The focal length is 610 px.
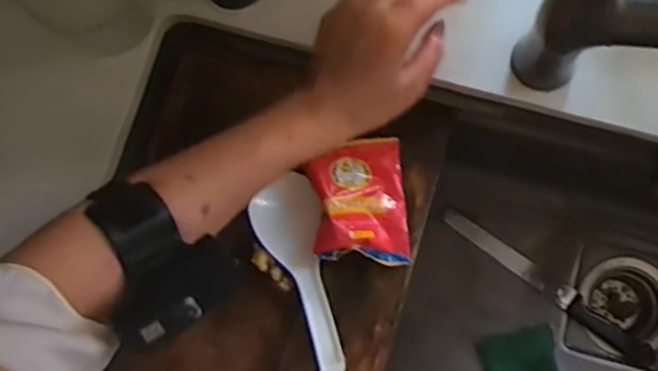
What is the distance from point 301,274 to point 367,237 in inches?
2.49

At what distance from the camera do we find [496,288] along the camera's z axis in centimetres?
97.4

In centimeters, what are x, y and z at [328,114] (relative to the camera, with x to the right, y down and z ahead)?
(0.1, -4.7, 40.7)

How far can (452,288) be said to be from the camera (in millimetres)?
990

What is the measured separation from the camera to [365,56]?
0.398 metres

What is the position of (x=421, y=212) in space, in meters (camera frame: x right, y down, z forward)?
(0.081, 0.024, 0.518)

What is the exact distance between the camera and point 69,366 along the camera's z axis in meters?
0.331

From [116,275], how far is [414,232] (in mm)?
243

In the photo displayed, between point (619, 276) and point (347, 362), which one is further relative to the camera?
point (619, 276)

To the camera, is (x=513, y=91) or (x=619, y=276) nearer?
(x=513, y=91)

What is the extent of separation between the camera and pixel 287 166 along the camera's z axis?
1.338ft

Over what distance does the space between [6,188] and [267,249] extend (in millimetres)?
244

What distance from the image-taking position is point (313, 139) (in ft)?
1.335

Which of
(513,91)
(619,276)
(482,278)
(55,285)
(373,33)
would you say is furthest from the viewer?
(482,278)

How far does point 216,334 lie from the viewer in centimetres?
50.4

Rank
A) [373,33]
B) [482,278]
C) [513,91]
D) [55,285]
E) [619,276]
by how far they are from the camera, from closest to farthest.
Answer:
[55,285] → [373,33] → [513,91] → [619,276] → [482,278]

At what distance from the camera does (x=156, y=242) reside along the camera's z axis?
0.367m

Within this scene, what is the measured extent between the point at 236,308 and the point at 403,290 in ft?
0.446

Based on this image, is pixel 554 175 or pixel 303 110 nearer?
pixel 303 110

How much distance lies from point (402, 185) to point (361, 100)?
0.129 metres

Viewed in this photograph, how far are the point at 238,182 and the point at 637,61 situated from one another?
46.7cm

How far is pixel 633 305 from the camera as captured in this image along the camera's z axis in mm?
683

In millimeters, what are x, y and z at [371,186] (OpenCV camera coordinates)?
(37, 1, 513)
